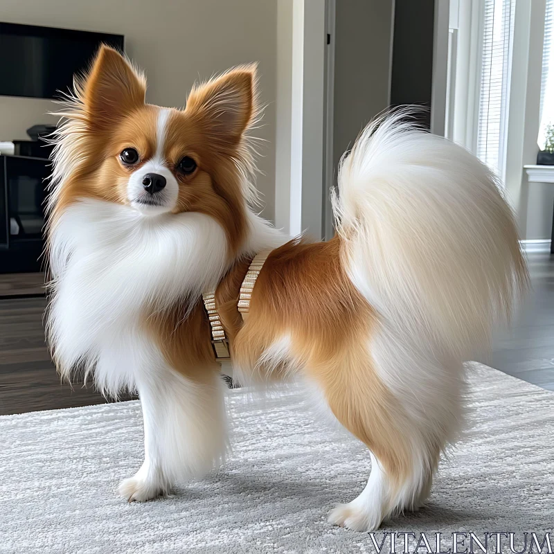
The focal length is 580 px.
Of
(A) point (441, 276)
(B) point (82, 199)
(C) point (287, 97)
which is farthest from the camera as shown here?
(C) point (287, 97)

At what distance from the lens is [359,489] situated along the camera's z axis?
131 centimetres

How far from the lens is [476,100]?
6.16m

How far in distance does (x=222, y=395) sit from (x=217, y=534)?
29 centimetres

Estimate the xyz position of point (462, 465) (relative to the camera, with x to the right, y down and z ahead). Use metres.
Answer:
(0.46, 0.46, 1.44)

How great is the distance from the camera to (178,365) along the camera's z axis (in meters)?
1.18

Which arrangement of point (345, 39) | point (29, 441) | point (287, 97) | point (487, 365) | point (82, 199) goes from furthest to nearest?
1. point (287, 97)
2. point (345, 39)
3. point (487, 365)
4. point (29, 441)
5. point (82, 199)

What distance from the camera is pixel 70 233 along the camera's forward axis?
119 centimetres

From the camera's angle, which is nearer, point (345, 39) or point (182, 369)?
point (182, 369)

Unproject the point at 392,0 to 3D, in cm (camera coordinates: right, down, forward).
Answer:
(74, -177, 374)

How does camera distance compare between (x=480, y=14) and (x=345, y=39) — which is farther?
(x=480, y=14)

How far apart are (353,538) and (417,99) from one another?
296 centimetres

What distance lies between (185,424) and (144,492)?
189mm

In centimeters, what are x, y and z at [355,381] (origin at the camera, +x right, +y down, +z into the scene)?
(14, 18, 102)

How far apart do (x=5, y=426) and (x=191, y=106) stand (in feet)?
3.55

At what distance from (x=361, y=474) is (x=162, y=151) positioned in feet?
2.84

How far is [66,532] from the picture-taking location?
1.13 m

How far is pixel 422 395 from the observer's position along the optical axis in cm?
101

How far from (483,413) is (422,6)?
254cm

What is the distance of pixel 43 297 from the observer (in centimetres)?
364

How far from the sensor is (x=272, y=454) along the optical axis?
1.49 meters

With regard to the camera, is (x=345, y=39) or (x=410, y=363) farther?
(x=345, y=39)

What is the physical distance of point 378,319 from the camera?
1021 mm
